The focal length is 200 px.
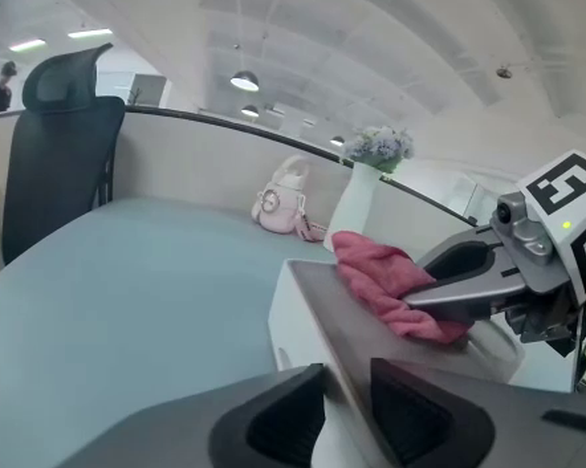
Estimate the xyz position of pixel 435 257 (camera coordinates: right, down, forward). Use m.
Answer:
(0.134, 0.020, 0.158)

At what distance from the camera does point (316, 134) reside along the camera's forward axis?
5.61 m

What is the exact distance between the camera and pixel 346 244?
0.20 m

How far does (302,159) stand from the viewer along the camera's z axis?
1.600 feet

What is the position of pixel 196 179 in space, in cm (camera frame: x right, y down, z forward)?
(-28.8, -16.3, 59.3)

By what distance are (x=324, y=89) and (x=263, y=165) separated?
197.10 inches

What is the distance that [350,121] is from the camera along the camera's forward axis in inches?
200.37

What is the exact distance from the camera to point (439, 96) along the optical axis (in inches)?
118.47

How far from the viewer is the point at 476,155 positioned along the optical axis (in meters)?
2.62

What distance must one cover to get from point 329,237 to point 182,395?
1.486ft

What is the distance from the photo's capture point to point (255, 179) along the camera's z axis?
24.48 inches

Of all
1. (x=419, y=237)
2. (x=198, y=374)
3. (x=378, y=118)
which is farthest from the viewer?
(x=378, y=118)

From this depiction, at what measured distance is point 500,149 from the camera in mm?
2176

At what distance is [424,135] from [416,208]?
4427 mm

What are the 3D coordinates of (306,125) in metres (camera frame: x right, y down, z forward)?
(0.291, -3.111, 5.476)

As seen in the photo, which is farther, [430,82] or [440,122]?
[440,122]

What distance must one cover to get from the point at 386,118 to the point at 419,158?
1429 millimetres

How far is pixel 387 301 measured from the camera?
142 mm

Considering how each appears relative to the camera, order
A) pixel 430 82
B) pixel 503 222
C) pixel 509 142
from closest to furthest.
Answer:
pixel 503 222 → pixel 509 142 → pixel 430 82

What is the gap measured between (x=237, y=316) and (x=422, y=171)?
5.26 meters

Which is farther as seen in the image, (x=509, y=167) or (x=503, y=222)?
(x=509, y=167)

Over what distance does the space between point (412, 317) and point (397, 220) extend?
28.98 inches
